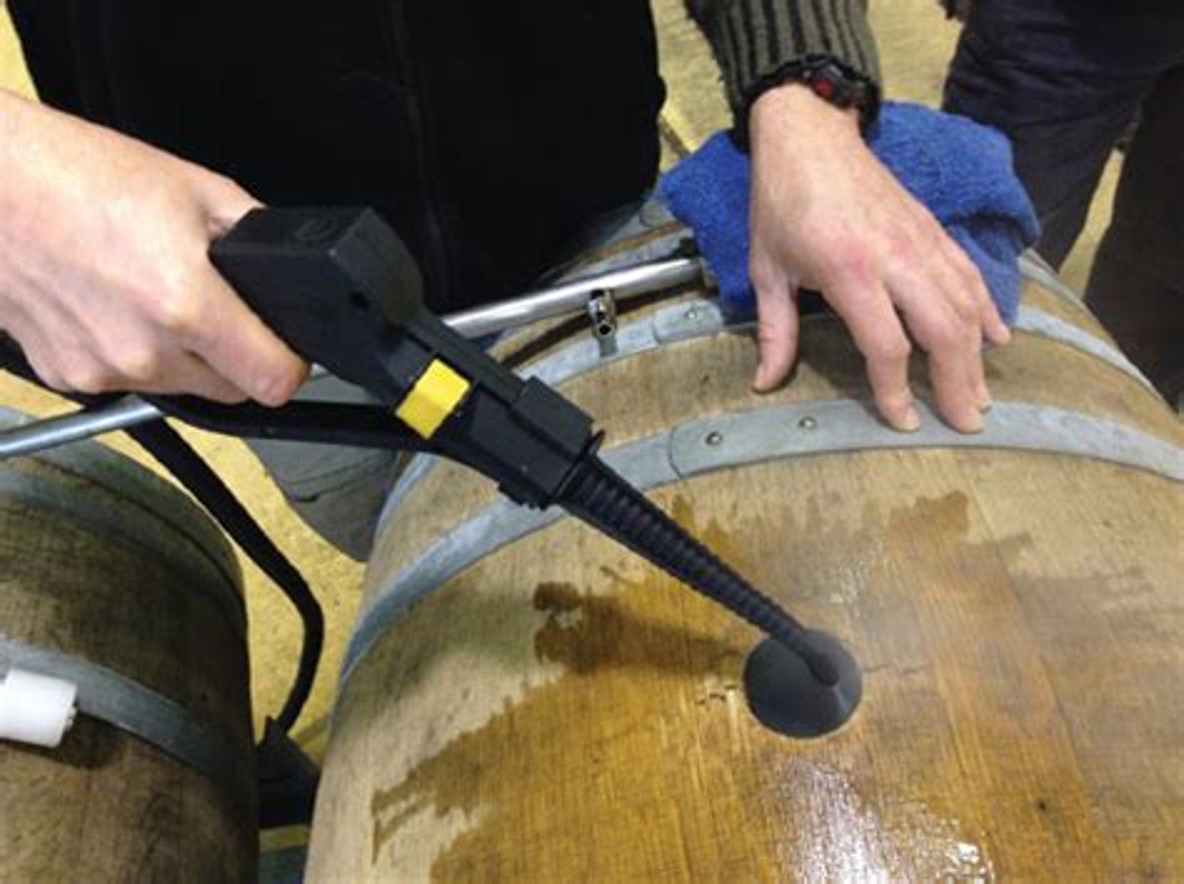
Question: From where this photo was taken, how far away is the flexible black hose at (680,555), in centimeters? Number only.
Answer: 90.3

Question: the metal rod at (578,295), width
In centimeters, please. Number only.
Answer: 1.9

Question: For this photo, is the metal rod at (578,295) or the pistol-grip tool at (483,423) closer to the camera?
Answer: pistol-grip tool

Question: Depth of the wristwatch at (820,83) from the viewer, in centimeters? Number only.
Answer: 110.8

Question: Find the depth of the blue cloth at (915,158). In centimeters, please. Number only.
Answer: 109.2

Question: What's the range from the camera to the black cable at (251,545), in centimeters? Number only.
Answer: 131.1

